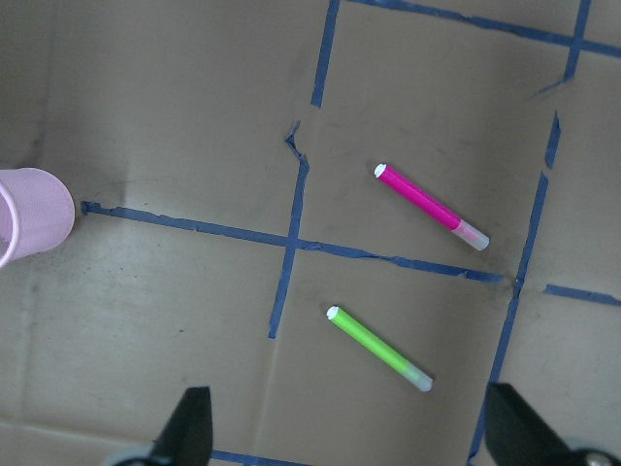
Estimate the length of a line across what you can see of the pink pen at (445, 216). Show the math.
Physical span ≈ 13.6 cm
Edge pixels: (376, 167), (486, 246)
Span in the image = √((486 − 376)² + (246 − 167)²) = 135 px
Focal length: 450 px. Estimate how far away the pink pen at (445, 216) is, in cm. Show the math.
Distance = focal length × physical span / span in the image = 450 × 13.6 / 135 = 45.3 cm
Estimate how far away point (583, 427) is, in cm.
48.5
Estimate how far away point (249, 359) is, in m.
0.46
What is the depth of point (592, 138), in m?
0.44
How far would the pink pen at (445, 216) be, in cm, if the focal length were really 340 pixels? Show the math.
Distance = focal length × physical span / span in the image = 340 × 13.6 / 135 = 34.3 cm
